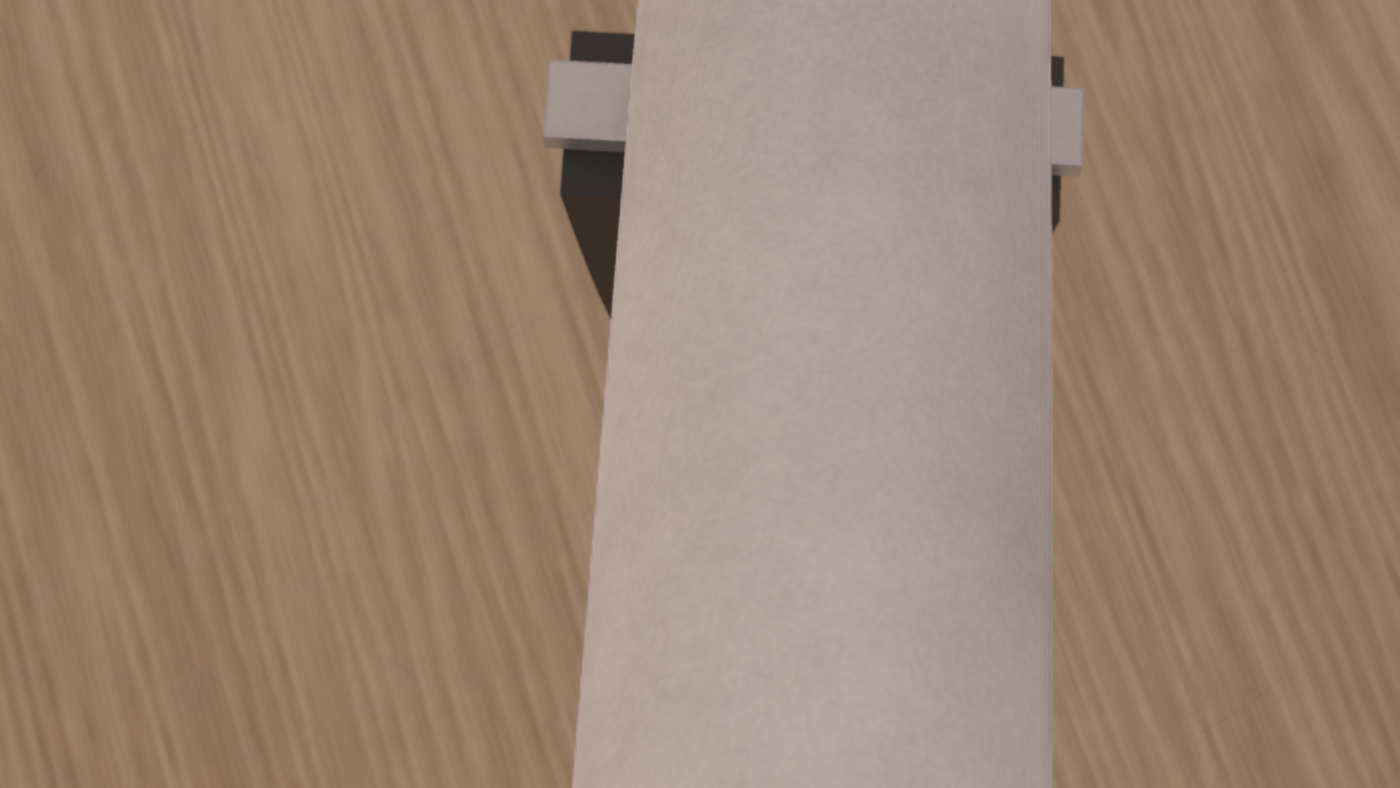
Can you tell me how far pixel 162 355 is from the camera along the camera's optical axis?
1.914 metres

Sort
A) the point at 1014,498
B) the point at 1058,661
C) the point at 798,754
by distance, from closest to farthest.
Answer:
1. the point at 798,754
2. the point at 1014,498
3. the point at 1058,661

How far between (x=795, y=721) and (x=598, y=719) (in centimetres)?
2.3

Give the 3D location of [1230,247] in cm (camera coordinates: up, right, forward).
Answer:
(7.6, 27.4, 194.6)

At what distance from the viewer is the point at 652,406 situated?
37.2cm

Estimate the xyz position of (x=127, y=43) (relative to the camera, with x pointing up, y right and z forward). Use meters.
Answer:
(0.184, -0.300, 1.976)

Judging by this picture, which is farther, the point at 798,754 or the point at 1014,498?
the point at 1014,498

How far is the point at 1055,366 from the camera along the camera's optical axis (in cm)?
192.1

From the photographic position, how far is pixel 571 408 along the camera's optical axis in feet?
6.259

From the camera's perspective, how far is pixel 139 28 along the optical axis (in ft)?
6.492

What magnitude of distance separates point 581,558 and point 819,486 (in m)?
1.526

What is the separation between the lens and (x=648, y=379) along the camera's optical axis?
37.5cm

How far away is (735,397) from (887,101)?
39mm

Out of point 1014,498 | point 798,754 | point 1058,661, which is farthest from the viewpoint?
point 1058,661

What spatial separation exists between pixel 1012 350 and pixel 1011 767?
0.048 metres

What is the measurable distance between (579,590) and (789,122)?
149.7cm

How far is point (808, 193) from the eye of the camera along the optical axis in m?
0.378

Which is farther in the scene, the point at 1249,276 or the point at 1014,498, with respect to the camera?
the point at 1249,276

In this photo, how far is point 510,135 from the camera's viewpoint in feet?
6.433

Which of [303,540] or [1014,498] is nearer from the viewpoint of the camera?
[1014,498]

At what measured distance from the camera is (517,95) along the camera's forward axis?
77.52 inches

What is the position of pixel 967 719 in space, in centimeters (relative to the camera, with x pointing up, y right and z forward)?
(-3.0, 2.5, 34.7)

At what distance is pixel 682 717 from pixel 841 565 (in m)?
0.021
